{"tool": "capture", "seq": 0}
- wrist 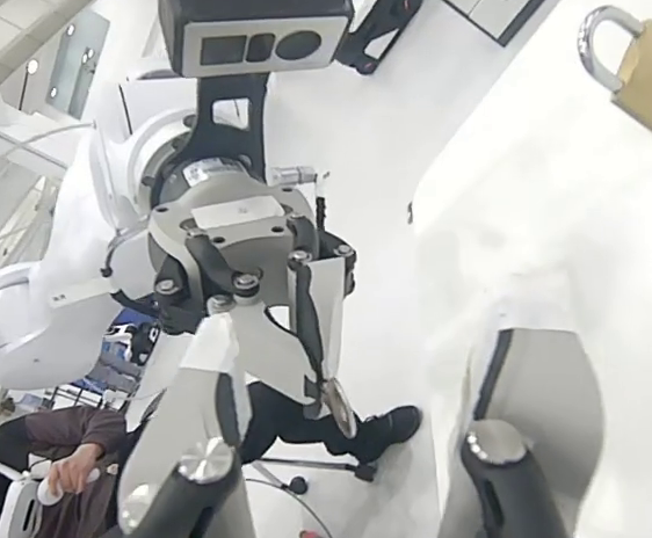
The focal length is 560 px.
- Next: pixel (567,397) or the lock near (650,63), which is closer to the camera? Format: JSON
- {"estimate": "pixel (567,397)"}
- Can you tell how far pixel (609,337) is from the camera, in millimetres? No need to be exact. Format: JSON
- {"estimate_mm": 254}
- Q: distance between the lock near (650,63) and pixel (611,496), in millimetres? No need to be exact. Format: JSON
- {"estimate_mm": 207}
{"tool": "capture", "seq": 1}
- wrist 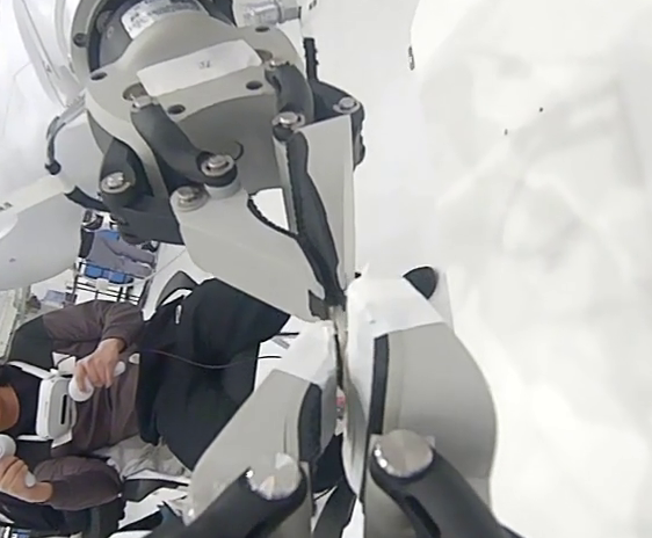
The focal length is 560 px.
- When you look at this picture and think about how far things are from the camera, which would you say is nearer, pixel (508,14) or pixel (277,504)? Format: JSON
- {"estimate": "pixel (277,504)"}
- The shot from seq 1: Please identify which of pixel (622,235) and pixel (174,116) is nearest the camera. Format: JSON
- {"estimate": "pixel (174,116)"}
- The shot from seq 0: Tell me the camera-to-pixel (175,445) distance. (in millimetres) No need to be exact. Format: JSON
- {"estimate_mm": 90}
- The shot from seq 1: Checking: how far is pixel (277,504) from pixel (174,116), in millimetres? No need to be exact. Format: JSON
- {"estimate_mm": 125}
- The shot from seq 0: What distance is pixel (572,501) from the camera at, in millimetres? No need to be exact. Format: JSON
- {"estimate_mm": 88}
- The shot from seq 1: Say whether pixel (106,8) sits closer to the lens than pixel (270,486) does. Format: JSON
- {"estimate": false}
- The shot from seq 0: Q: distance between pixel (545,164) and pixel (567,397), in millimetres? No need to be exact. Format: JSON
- {"estimate_mm": 304}
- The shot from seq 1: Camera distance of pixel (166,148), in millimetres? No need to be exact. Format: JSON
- {"estimate_mm": 154}
